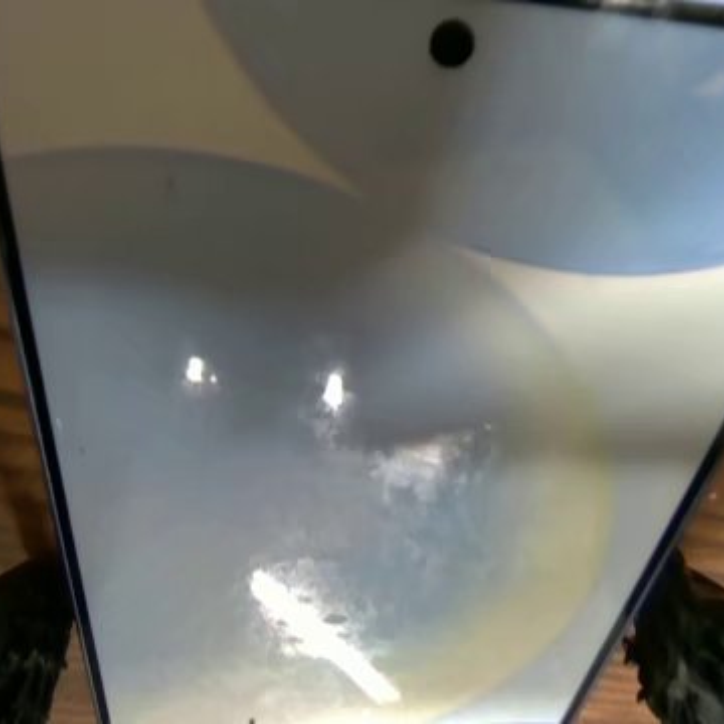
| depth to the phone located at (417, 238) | 0.062 meters |
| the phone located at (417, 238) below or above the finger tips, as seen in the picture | above |
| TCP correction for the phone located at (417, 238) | right: 0.006 meters; up: 0.056 meters |
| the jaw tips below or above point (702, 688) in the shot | above |
